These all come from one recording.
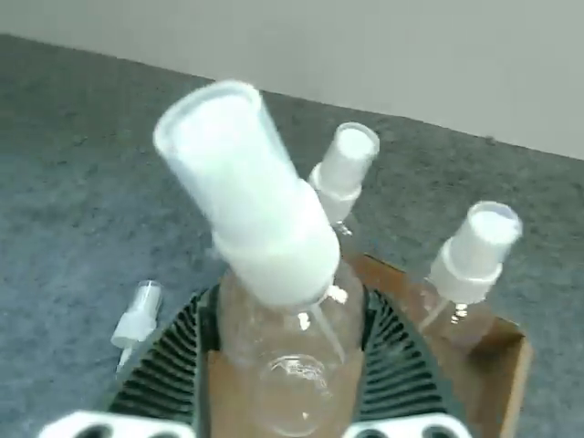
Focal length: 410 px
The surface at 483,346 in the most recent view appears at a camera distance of 9.5 inches.
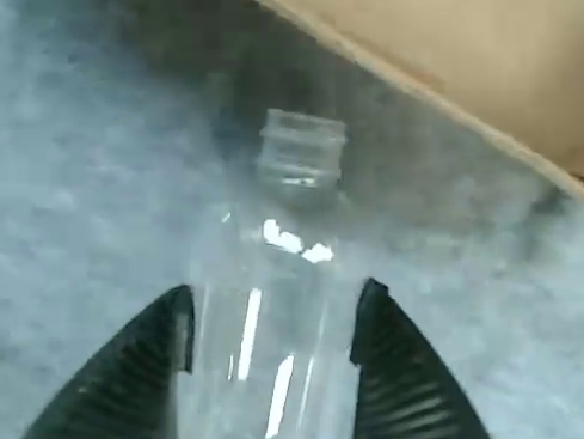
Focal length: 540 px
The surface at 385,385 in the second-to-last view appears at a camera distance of 3.4 inches.
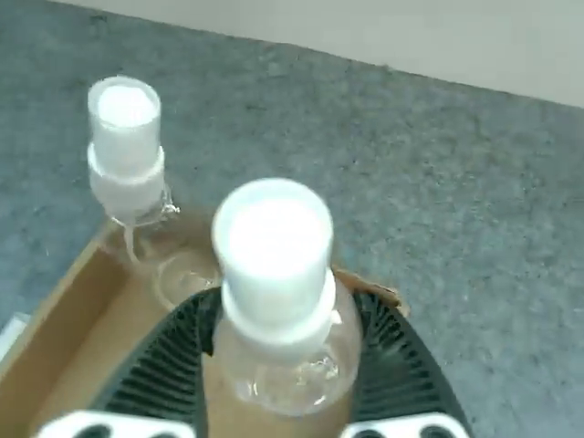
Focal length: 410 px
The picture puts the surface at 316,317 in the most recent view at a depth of 3.8 inches.
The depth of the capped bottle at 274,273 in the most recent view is 3.1 inches.
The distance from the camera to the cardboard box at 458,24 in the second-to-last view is 4.8 inches.
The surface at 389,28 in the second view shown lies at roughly 4.8 inches from the camera.
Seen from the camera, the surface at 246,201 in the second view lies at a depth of 5.3 inches.
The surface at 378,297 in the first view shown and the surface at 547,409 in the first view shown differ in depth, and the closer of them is the surface at 378,297 in the first view shown.
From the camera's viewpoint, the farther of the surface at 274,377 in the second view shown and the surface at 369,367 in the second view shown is the surface at 274,377 in the second view shown.
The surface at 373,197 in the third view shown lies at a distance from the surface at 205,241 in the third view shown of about 4.4 inches.
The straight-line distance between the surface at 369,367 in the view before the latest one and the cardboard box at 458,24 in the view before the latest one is 3.1 inches.
